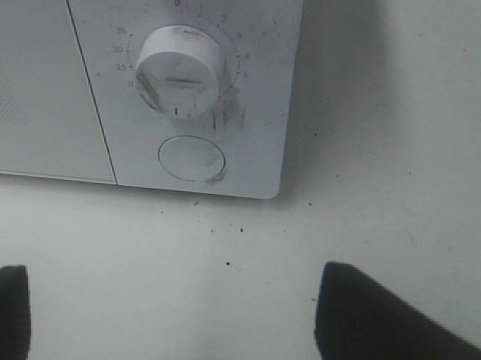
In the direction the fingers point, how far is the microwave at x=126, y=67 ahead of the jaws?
0.129 metres

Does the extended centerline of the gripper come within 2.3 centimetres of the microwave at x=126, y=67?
nope

